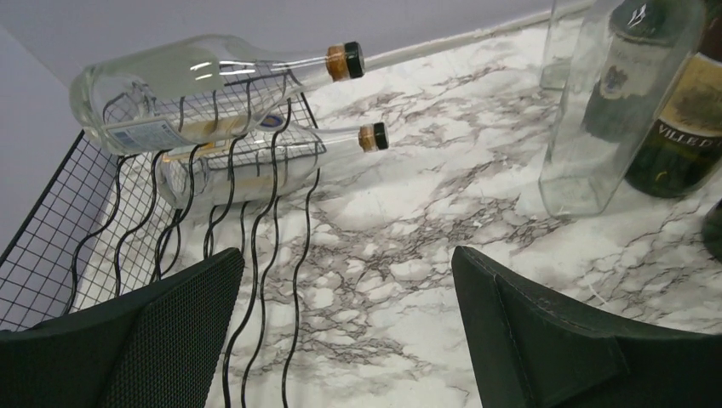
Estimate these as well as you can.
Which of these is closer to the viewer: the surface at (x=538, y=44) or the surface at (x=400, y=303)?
The surface at (x=400, y=303).
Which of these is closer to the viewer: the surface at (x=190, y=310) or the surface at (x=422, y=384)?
The surface at (x=190, y=310).
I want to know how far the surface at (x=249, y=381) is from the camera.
Roughly 33.0 centimeters.
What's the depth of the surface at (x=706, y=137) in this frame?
Roughly 28.3 centimeters.
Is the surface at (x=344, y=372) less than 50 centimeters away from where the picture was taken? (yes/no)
Yes.
